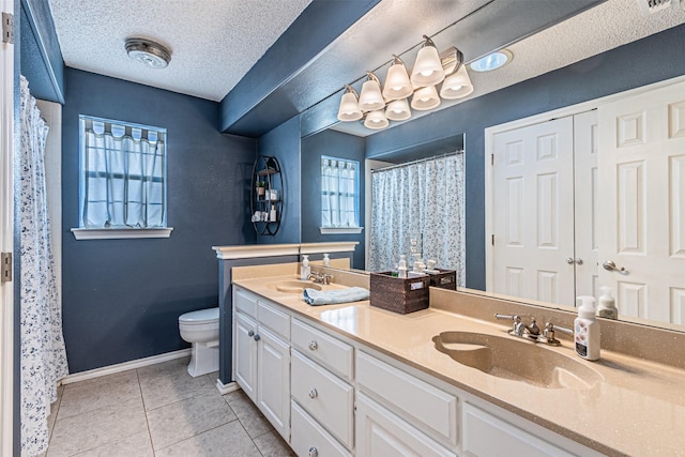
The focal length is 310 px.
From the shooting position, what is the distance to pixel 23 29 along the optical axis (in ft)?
4.63

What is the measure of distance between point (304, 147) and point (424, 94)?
1.16 m

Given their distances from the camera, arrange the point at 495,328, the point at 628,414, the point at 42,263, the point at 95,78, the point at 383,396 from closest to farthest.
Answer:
the point at 628,414, the point at 383,396, the point at 495,328, the point at 42,263, the point at 95,78

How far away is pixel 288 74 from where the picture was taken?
1.96 m

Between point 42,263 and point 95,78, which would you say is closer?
point 42,263

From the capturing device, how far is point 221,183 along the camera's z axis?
3096 mm

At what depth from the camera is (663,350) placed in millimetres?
891

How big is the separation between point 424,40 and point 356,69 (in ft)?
1.43

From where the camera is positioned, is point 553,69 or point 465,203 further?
point 465,203

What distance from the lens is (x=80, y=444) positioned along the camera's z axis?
175cm

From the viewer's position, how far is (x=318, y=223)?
2.40m

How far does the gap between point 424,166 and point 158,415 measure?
2.23 metres

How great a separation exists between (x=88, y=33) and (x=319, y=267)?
6.97 ft

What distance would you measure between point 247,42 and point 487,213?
1.89 meters

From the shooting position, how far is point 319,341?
4.40ft

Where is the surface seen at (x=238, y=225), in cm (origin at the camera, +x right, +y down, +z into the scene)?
(-106, -3, 319)

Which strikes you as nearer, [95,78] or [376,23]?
[376,23]

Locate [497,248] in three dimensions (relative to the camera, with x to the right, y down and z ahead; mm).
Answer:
(653, 86, 1324)

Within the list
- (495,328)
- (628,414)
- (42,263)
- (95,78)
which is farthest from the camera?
(95,78)

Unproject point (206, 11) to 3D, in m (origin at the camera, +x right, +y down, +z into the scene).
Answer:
(-0.79, -1.26, 1.82)

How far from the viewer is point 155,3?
1759 millimetres

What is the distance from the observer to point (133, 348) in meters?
2.67

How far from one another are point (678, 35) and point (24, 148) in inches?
110
